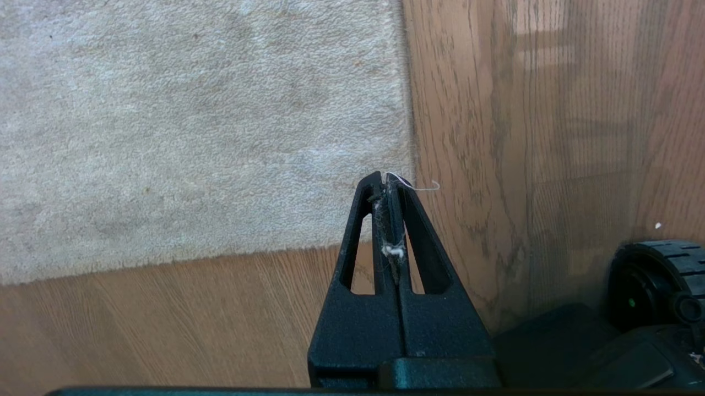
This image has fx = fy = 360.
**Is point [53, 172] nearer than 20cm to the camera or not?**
no

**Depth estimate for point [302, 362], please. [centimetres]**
58.4cm

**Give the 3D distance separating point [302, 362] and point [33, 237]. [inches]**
17.1in

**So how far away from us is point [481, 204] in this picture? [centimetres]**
46.4cm

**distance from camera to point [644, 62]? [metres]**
0.387m

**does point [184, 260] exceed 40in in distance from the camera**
no

